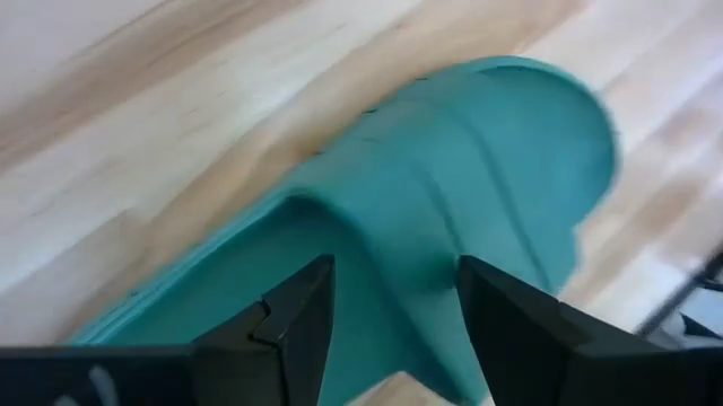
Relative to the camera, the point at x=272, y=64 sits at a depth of 0.13m.
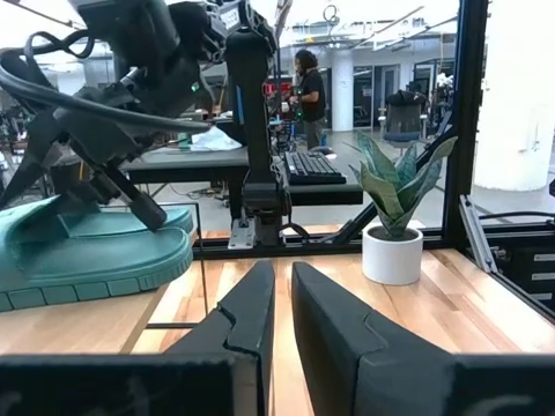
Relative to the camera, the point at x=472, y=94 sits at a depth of 0.68m.
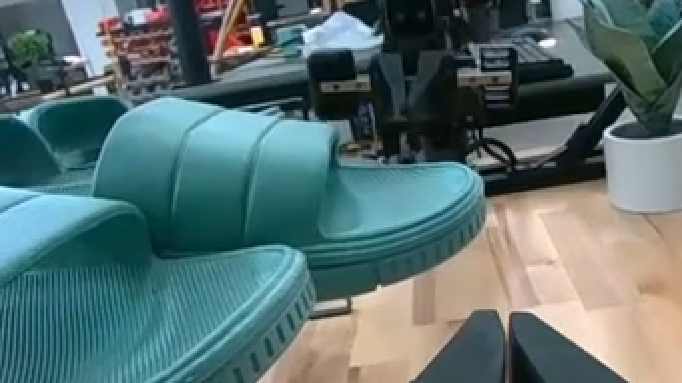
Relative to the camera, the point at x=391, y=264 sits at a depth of 0.25m.
